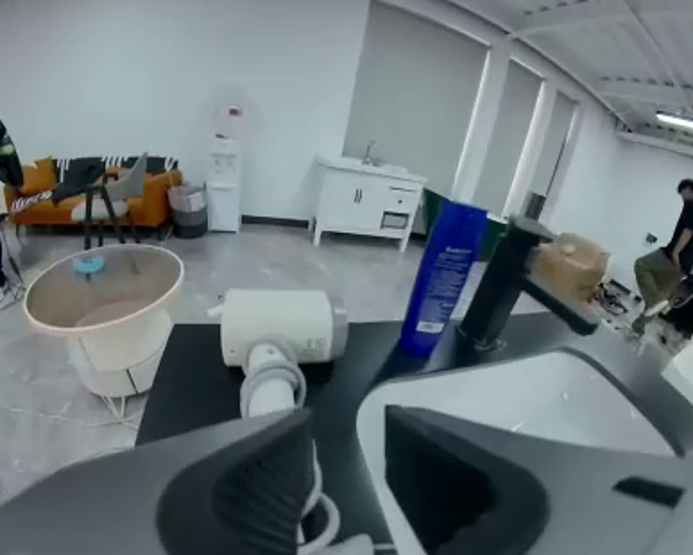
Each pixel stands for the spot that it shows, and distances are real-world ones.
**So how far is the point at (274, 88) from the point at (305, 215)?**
4.0 feet

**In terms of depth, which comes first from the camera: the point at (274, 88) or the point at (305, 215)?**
the point at (274, 88)

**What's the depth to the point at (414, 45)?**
7.0 feet

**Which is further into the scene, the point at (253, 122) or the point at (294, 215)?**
the point at (294, 215)

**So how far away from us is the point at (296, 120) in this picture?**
7.3 feet

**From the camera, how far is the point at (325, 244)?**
8.0 feet

